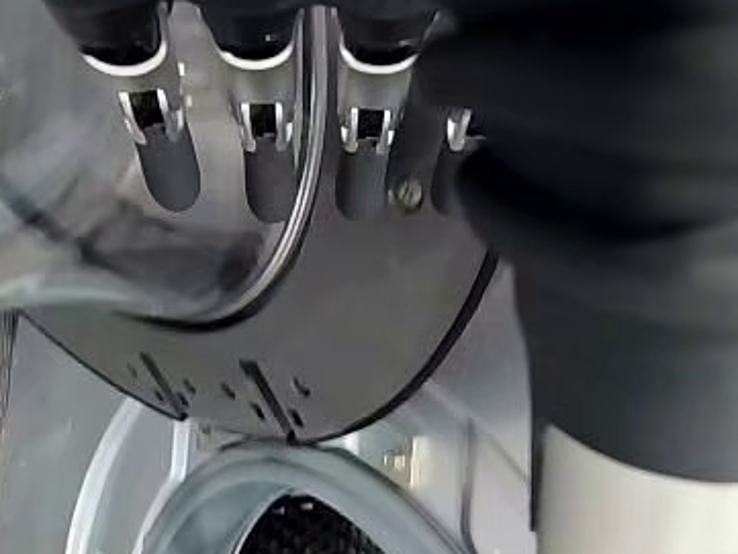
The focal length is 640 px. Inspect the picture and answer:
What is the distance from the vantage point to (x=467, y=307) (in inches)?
7.81

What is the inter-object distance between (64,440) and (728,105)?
532 millimetres

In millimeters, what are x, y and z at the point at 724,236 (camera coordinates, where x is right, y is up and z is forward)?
(27, 3, 49)

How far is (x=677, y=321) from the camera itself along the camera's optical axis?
53 mm

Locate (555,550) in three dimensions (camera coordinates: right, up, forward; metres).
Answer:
(0.022, -0.032, 0.073)

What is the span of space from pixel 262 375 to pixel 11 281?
109 millimetres

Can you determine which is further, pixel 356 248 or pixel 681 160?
pixel 356 248

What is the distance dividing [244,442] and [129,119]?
0.254 metres

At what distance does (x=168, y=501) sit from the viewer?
16.31 inches

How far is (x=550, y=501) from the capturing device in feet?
0.238

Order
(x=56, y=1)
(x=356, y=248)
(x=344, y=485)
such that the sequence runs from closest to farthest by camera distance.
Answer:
(x=56, y=1)
(x=356, y=248)
(x=344, y=485)

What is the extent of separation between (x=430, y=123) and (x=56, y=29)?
0.483 feet

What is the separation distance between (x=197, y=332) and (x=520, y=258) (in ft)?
0.783

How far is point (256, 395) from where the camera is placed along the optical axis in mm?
280

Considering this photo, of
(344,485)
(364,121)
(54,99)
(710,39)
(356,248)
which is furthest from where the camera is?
(344,485)

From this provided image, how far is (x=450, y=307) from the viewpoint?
19.9cm

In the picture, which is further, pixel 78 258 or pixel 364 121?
pixel 78 258

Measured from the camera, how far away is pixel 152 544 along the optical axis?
42.3cm

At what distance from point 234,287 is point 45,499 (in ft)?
1.195

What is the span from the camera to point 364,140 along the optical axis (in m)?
0.155

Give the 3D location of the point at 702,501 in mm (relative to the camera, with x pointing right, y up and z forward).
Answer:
(32, -22, 61)

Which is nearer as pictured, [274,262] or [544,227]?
[544,227]

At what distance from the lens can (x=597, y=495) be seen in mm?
66
